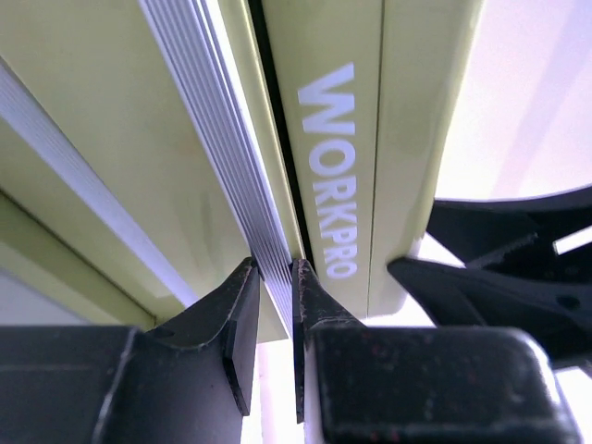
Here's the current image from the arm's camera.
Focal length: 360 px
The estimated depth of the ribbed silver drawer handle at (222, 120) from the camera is 10 cm.
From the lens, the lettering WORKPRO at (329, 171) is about 14 cm away.
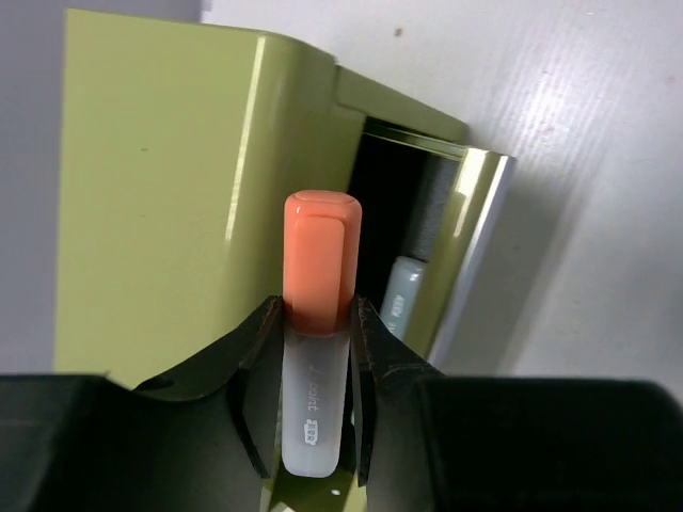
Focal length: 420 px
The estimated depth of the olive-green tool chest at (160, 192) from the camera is 18 cm.
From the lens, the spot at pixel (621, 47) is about 25 cm away.
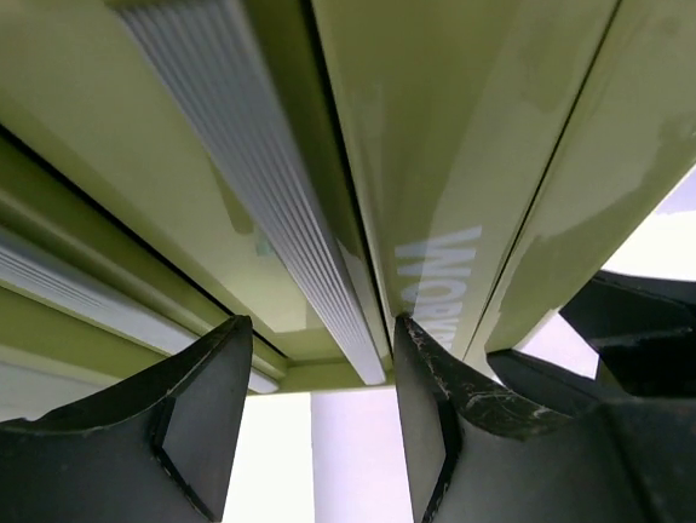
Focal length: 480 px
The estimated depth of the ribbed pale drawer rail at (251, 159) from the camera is 7 cm.
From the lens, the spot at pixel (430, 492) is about 9 cm away.
